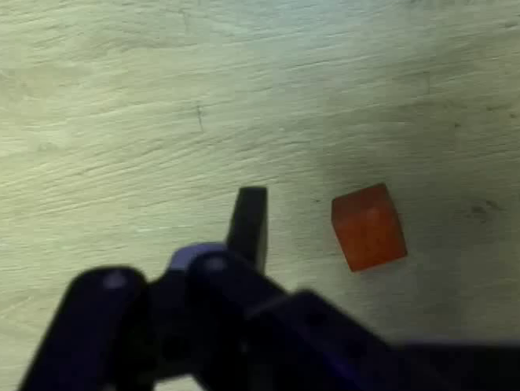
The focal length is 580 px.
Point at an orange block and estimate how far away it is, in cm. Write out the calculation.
Pixel: (365, 218)
Edges: (356, 192), (379, 264)
Size in the image = sqrt((379 - 356)^2 + (264 - 192)^2) = 76 px
Actual size: about 5.0 cm
Depth = focal length * actual size / size in the image = 580 * 5.0 / 76 = 38.2 cm
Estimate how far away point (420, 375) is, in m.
0.077
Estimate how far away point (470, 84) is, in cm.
37.2
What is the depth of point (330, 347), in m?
0.086
